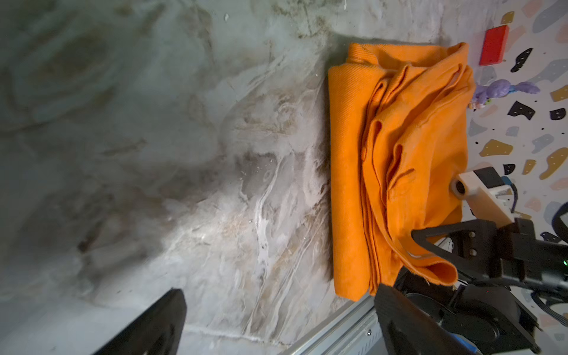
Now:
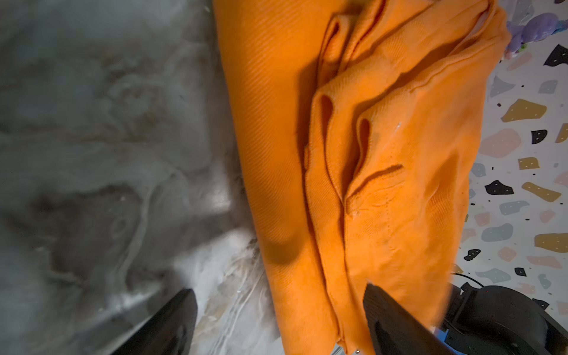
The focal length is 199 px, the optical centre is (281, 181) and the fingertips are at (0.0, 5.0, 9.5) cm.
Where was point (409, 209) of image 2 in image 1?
[417, 196]
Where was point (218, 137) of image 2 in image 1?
[310, 136]
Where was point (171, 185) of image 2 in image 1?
[289, 158]
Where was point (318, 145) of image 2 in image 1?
[370, 147]
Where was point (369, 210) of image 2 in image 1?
[398, 197]
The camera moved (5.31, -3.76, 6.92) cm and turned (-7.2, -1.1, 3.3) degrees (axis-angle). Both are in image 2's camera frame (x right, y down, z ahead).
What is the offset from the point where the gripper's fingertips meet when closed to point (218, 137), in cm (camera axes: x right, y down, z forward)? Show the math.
In image 1: (310, 136)
Lens distortion: small
Without the rotation = (310, 136) rotated by (7.2, 1.1, -3.3) degrees = (312, 107)
Shift in x = 312 - 218 = 94 px
Pixels from centre = 312 - 281 = 31 px
Depth = (focal length * move right - pixels from centre * move ahead) / shift = (199 * 5.31 - 31 * 6.92) / 94 = (1056.69 - 214.52) / 94 = 842.17 / 94 = 9.0 cm
Right of the camera: about -2.9 cm
Down from the camera: about -1.8 cm
From the fingertips = (right, down, depth) - fingertips = (-2.9, -1.8, 9.0) - (0.0, 5.0, 9.5) = (-2.9, -6.8, -0.5) cm
Between the fingers? no
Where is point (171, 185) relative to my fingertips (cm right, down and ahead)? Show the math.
In image 1: (289, 158)
Lens distortion: small
Without the rotation = (289, 158) rotated by (7.2, 1.1, -3.3) degrees = (291, 132)
Shift in x = 291 - 171 = 120 px
Pixels from centre = 291 - 281 = 10 px
Depth = (focal length * move right - pixels from centre * move ahead) / shift = (199 * 5.31 - 10 * 6.92) / 120 = (1056.69 - 69.2) / 120 = 987.49 / 120 = 8.2 cm
Right of the camera = (x - centre x) * depth / focal length = (171 - 281) * 8.2 / 199 = -4.5 cm
Down from the camera = (y - centre y) * depth / focal length = (185 - 181) * 8.2 / 199 = 0.2 cm
From the fingertips = (right, down, depth) - fingertips = (-4.5, 0.2, 8.2) - (0.0, 5.0, 9.5) = (-4.5, -4.8, -1.3) cm
Between the fingers? no
